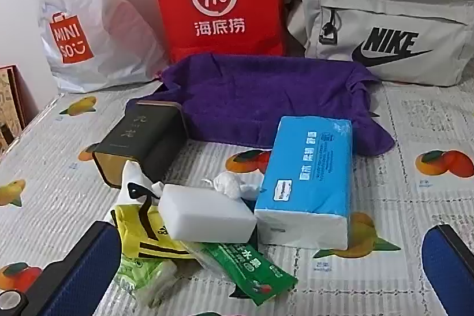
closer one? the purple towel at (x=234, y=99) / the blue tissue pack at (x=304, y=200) That's the blue tissue pack.
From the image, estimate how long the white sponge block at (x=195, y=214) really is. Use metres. Around 0.091 m, longest side.
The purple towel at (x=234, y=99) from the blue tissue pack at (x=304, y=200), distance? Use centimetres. About 30.8 cm apart.
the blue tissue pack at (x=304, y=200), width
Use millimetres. I'd estimate 85 mm.
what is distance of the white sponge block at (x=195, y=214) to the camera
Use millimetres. Around 289 mm.
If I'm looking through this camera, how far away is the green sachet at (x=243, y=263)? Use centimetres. About 30.9 cm from the camera.
